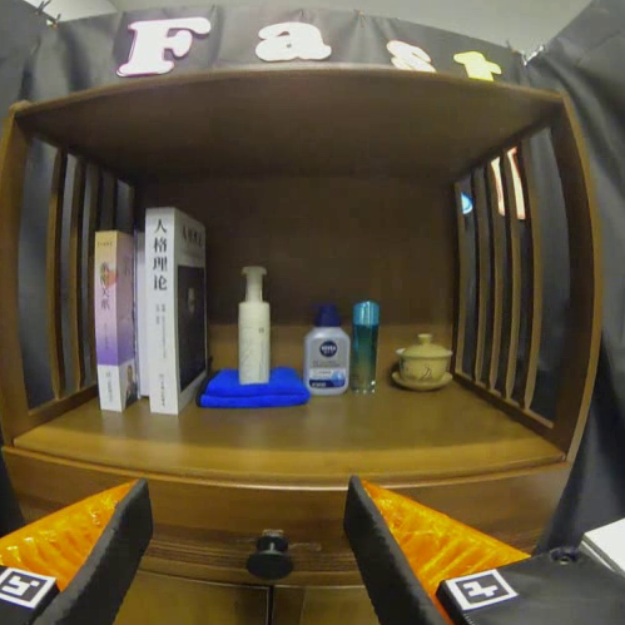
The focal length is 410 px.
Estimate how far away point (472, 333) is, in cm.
57.5
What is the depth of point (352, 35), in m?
0.944
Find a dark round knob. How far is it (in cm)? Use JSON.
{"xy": [268, 563], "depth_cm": 28.6}
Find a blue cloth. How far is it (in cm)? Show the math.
Position in the image: (224, 393)
Edges: (203, 389), (304, 386)
Span in pixels = √((304 - 203)² + (389 - 386)²) = 101 px
Actual span ≈ 13.3 cm
Depth = focal length × actual span / span in pixels = 410 × 13.3 / 101 = 54.0 cm
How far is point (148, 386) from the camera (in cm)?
52.1
